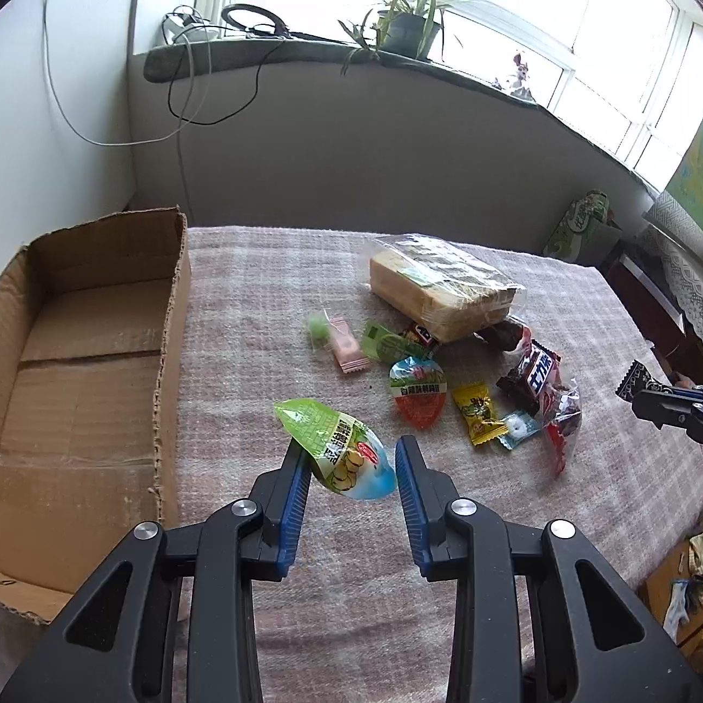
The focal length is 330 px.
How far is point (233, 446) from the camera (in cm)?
18.1
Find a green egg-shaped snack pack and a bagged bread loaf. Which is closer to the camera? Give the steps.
Green egg-shaped snack pack: pixel (352, 464), depth ≈ 10.4 cm
Bagged bread loaf: pixel (442, 286), depth ≈ 21.1 cm
Compare the depths: 10.4 < 21.1
Closer: green egg-shaped snack pack
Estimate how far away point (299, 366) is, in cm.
22.3
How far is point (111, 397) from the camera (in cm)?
17.3
